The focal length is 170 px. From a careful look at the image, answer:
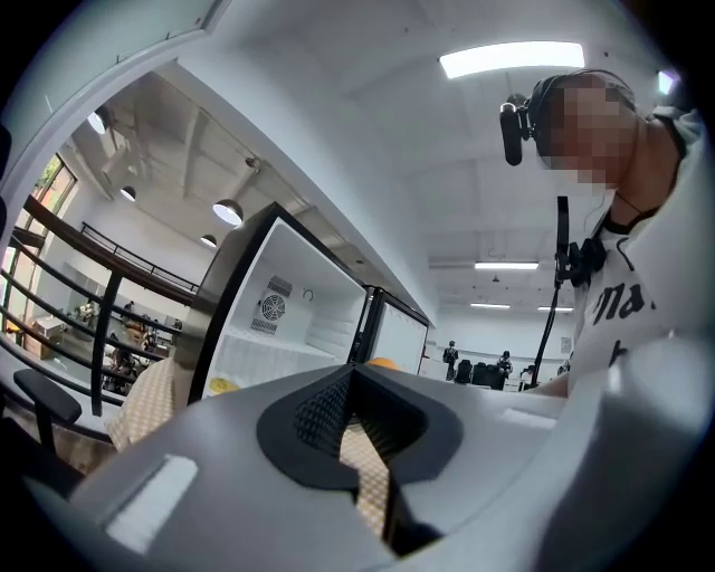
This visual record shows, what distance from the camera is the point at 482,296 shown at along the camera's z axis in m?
4.83

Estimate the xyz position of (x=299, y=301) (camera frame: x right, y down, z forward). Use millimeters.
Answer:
(-198, 59, 581)

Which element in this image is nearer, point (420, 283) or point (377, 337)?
point (377, 337)

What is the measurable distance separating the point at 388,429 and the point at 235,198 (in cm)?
494.3

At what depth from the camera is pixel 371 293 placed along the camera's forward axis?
55.8 centimetres

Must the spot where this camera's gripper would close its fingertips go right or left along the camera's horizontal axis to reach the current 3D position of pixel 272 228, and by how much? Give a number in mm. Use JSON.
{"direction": "left", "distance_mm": 163}

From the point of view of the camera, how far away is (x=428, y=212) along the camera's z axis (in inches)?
119.26

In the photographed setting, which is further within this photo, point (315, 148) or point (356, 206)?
point (356, 206)

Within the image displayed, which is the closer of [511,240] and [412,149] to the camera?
[412,149]

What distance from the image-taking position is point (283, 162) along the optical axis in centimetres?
109.8

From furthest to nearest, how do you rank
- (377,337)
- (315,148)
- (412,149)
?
(412,149), (315,148), (377,337)

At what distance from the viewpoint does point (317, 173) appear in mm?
1307

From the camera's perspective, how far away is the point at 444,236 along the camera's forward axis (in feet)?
11.26

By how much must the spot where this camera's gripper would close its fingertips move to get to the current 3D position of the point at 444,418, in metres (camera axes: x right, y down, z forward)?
(0.026, -0.002, -0.059)

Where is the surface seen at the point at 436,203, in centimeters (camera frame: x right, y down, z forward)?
(148.9, -149.4, 278.2)

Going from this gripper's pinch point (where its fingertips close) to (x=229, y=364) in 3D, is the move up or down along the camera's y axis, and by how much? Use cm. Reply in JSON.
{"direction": "down", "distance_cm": 17.1}

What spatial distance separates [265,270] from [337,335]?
1.002 ft

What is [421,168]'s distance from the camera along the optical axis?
2.24m

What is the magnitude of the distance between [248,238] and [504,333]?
22.787 feet

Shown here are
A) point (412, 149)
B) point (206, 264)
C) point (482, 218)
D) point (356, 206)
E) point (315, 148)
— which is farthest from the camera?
point (206, 264)

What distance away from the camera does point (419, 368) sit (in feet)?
2.28

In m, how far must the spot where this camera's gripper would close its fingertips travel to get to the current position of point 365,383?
0.02

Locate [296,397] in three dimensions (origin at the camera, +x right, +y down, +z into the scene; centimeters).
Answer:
(-2.7, 5.2, 6.7)

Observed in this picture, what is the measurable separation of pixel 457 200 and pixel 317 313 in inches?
124.66

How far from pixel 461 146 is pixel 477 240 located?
212.8 cm

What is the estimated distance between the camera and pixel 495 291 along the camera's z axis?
4.36m

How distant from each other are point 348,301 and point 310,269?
0.18 meters
